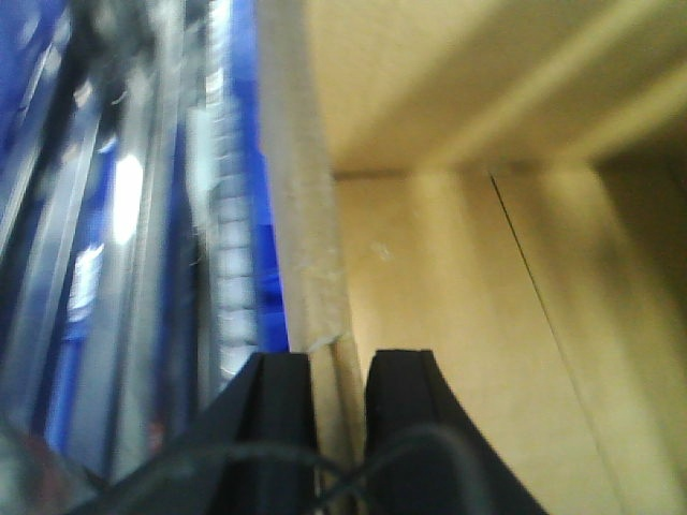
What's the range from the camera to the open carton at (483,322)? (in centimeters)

33.1 cm

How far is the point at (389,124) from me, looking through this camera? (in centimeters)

32.3 cm

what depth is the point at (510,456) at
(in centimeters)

30.1 cm

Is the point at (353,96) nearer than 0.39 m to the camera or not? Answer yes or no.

Yes

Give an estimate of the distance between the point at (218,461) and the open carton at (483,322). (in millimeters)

278 mm

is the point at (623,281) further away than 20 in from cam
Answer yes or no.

No

